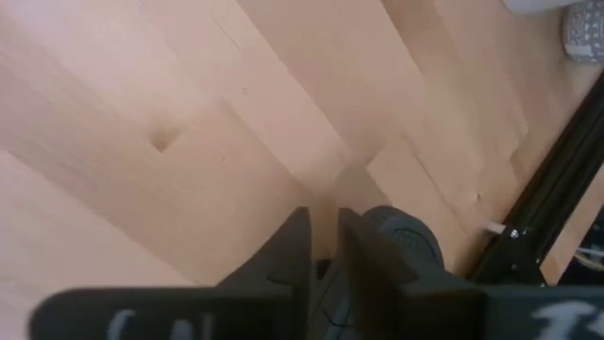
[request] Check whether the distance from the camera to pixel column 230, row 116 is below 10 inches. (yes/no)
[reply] Yes
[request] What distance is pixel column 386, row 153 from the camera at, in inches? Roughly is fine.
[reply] 10 inches
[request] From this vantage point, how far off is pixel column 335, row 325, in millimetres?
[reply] 164 millimetres
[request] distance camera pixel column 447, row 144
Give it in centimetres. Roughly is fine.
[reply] 29 centimetres
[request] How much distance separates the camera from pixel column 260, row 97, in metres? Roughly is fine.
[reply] 0.20 metres
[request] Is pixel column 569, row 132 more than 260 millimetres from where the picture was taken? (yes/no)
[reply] Yes
